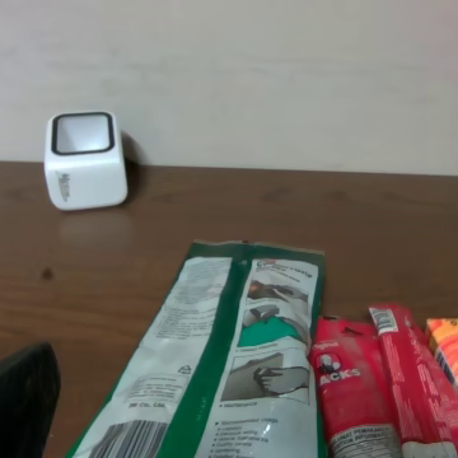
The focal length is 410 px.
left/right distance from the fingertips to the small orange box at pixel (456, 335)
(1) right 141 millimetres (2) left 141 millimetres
(1) right 141 millimetres

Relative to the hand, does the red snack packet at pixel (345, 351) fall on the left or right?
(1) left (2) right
(2) right

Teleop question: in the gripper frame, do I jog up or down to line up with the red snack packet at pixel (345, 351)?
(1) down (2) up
(1) down

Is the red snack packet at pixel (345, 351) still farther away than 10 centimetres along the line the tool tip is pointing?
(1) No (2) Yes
(2) Yes

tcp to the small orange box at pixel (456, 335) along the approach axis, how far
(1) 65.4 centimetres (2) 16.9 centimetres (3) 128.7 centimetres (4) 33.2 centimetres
(2) 16.9 centimetres

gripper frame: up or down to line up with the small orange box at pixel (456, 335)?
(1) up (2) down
(2) down

